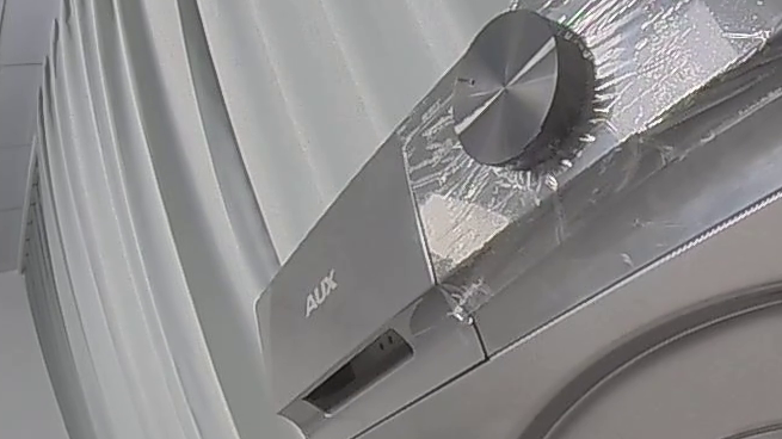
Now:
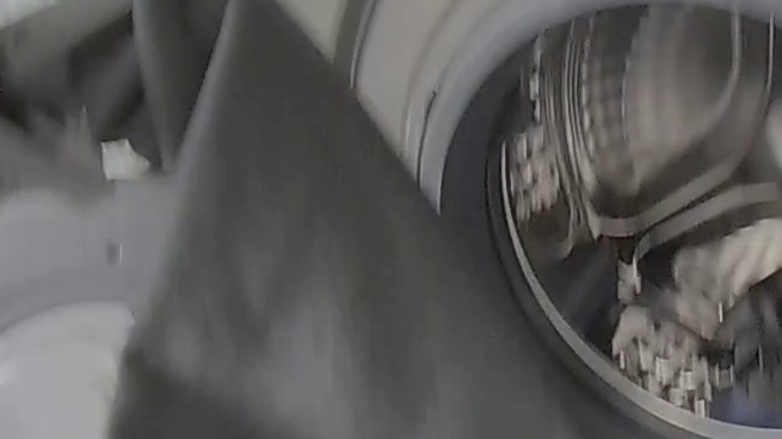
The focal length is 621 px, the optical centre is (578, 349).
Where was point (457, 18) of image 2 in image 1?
out of view
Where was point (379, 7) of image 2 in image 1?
out of view
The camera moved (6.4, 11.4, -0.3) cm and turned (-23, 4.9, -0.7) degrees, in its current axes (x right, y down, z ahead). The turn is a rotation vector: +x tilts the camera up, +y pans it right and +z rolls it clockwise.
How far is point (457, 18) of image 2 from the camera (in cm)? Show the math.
In image 1: out of view, so can't triangulate
Estimated depth ≈ 27.2 cm
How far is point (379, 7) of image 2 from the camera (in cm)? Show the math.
In image 1: out of view, so can't triangulate
Estimated depth ≈ 29.1 cm
